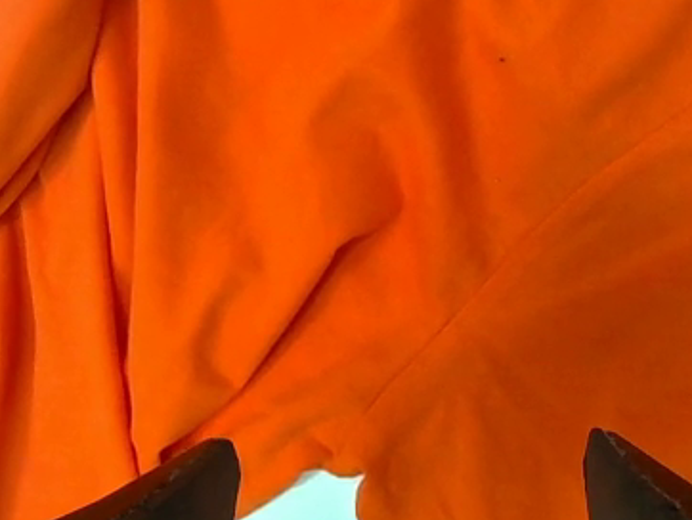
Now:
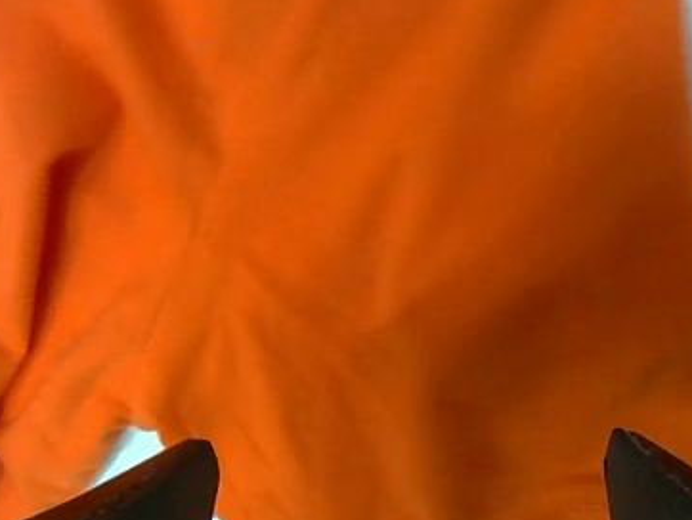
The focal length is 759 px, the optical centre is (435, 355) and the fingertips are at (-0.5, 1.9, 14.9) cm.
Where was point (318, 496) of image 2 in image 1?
out of view
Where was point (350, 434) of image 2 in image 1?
[542, 513]
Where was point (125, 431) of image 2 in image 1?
[310, 472]
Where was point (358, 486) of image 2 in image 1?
out of view
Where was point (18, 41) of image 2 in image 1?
[350, 147]
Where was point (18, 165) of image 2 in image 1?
[314, 242]
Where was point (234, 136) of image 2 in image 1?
[507, 256]
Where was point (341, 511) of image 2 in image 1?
out of view
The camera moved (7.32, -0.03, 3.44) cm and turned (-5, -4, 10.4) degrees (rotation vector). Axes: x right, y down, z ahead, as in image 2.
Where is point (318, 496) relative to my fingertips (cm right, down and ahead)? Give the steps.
Same point in image 1: out of view, so can't triangulate
Depth by eye: about 19.2 cm
Right of the camera = (x - centre x) * depth / focal length = (318 - 435) * 19.2 / 759 = -3.0 cm
Down from the camera = (y - centre y) * depth / focal length = (496 - 355) * 19.2 / 759 = 3.6 cm
From the fingertips = (right, down, depth) - fingertips = (-3.0, 3.6, 19.2) - (-0.5, 1.9, 14.9) = (-2.5, 1.7, 4.3) cm
Is that point where the fingertips would close? no
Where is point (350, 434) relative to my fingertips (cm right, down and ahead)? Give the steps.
Same point in image 1: (542, 513)
Lens distortion: small
Without the rotation = (542, 513) rotated by (5, 4, -10.4) degrees = (616, 420)
Parallax in x = 616 - 350 = 266 px
Pixels from centre = 616 - 435 = 181 px
Depth = (focal length * move right - pixels from centre * move ahead) / parallax = (759 * 7.32 - 181 * 3.44) / 266 = (5555.88 - 622.64) / 266 = 4933.24 / 266 = 18.5 cm
Right of the camera = (x - centre x) * depth / focal length = (350 - 435) * 18.5 / 759 = -2.1 cm
Down from the camera = (y - centre y) * depth / focal length = (434 - 355) * 18.5 / 759 = 1.9 cm
From the fingertips = (right, down, depth) - fingertips = (-2.1, 1.9, 18.5) - (-0.5, 1.9, 14.9) = (-1.6, 0.0, 3.6) cm
Is that point where the fingertips would close? no
